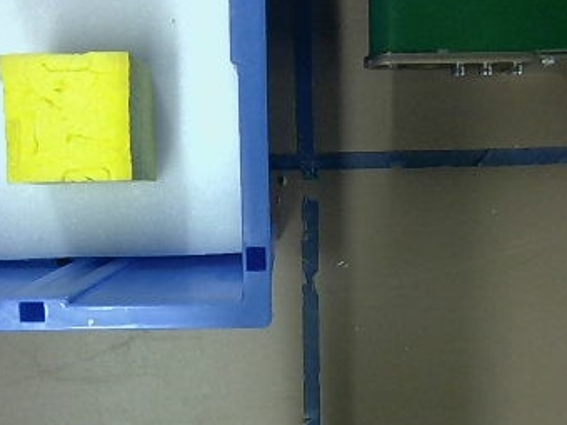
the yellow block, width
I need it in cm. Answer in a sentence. The yellow block is roughly 5.9 cm across.
